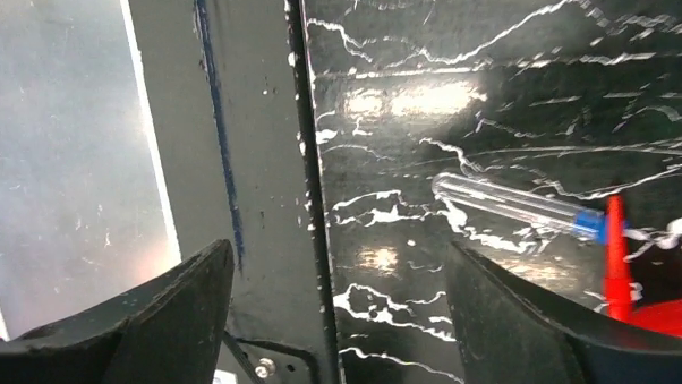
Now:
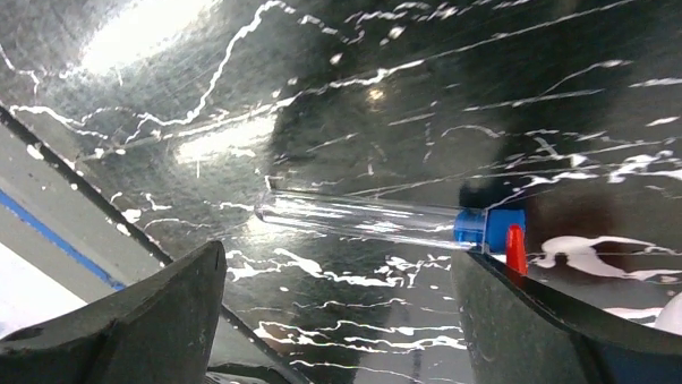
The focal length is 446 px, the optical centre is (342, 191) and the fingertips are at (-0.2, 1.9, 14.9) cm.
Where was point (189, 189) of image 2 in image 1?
[404, 120]
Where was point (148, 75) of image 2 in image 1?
[451, 23]
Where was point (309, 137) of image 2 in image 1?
[539, 94]
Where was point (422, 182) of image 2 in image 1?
[603, 148]
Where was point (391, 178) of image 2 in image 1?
[581, 140]
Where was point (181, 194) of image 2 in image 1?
[392, 123]
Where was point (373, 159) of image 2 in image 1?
[576, 121]
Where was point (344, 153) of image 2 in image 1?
[558, 112]
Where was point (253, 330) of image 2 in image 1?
[334, 295]
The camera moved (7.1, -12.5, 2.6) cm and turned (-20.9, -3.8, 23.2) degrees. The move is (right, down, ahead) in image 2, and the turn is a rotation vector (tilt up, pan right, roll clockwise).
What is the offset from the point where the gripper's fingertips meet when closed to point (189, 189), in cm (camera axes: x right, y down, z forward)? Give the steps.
In image 1: (404, 120)
Lens distortion: small
Corrected for the turn = (404, 120) rotated by (20.9, 3.8, -23.2) degrees = (371, -93)
Parallax in y = -93 − 189 = -282 px
Pixels from centre = -93 − 191 = -284 px
Depth = (focal length × move down − pixels from centre × move ahead) ÷ parallax = (446 × (-12.5) − (-284) × 2.6) ÷ (-282) = (-5575 − (-738.4)) ÷ (-282) = -4836.6 ÷ (-282) = 17.2 cm
Right of the camera = (x − centre x) × depth ÷ focal length = (189 − 342) × 17.2 ÷ 446 = -5.9 cm
Down from the camera = (y − centre y) × depth ÷ focal length = (189 − 191) × 17.2 ÷ 446 = -0.1 cm
From the fingertips = (right, down, depth) − fingertips = (-5.9, -0.1, 17.2) − (-0.2, 1.9, 14.9) = (-5.7, -2.0, 2.3) cm
Would the fingertips close on that exact spot? no
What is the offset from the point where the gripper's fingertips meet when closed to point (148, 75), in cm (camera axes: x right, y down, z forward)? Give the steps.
In image 1: (451, 23)
Lens distortion: small
Corrected for the turn = (451, 23) rotated by (20.9, 3.8, -23.2) degrees = (380, -254)
Parallax in y = -254 − 75 = -329 px
Pixels from centre = -254 − 191 = -445 px
Depth = (focal length × move down − pixels from centre × move ahead) ÷ parallax = (446 × (-12.5) − (-445) × 2.6) ÷ (-329) = (-5575 − (-1157)) ÷ (-329) = -4418 ÷ (-329) = 13.4 cm
Right of the camera = (x − centre x) × depth ÷ focal length = (148 − 342) × 13.4 ÷ 446 = -5.8 cm
Down from the camera = (y − centre y) × depth ÷ focal length = (75 − 191) × 13.4 ÷ 446 = -3.5 cm
From the fingertips = (right, down, depth) − fingertips = (-5.8, -3.5, 13.4) − (-0.2, 1.9, 14.9) = (-5.6, -5.4, -1.5) cm
Would the fingertips close on that exact spot? no
